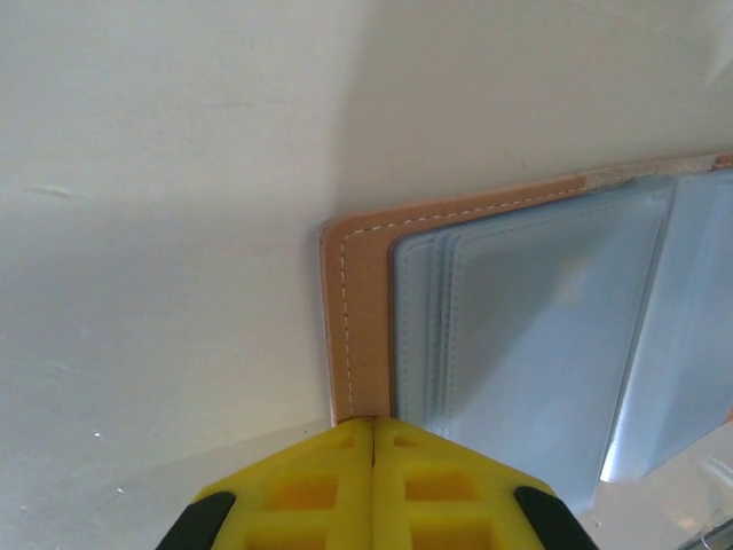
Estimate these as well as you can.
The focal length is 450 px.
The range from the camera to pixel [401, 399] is 91 millimeters.
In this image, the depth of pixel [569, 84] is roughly 88 millimeters.
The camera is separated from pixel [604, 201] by 95 millimeters.
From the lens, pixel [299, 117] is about 68 millimeters away.
